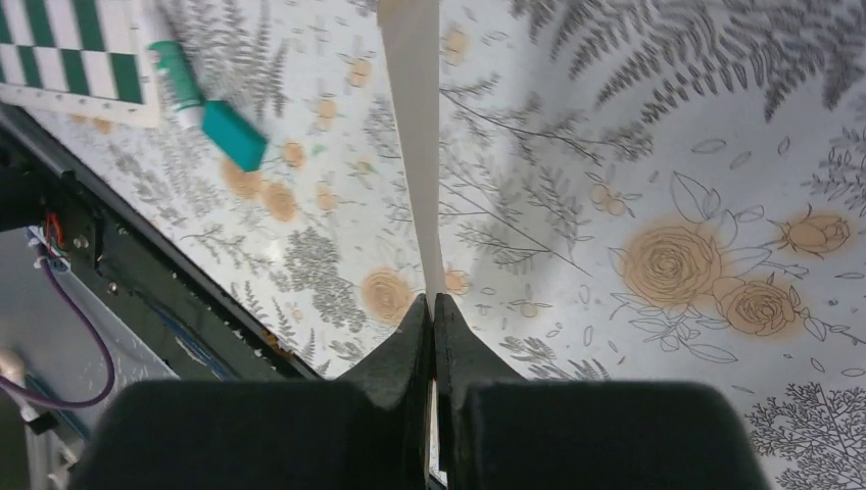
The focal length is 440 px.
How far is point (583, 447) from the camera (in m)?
0.030
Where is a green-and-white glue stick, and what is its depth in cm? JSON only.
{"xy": [154, 31], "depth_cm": 30.2}
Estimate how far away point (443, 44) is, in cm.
22.8
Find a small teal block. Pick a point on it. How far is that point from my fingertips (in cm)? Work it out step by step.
Where the fingertips would meet: at (434, 304), depth ≈ 14.9 cm
Small teal block: at (227, 128), depth ≈ 30.3 cm
Ahead = object depth - fingertip depth = 30.3 - 14.9 = 15.4 cm
Right of the fingertips ≈ -14.4 cm
Down from the fingertips ≈ -10.2 cm
Distance = sqrt(ahead^2 + right^2 + down^2) = sqrt(15.4^2 + (-14.4)^2 + (-10.2)^2) = 23.4 cm
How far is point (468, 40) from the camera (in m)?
0.222
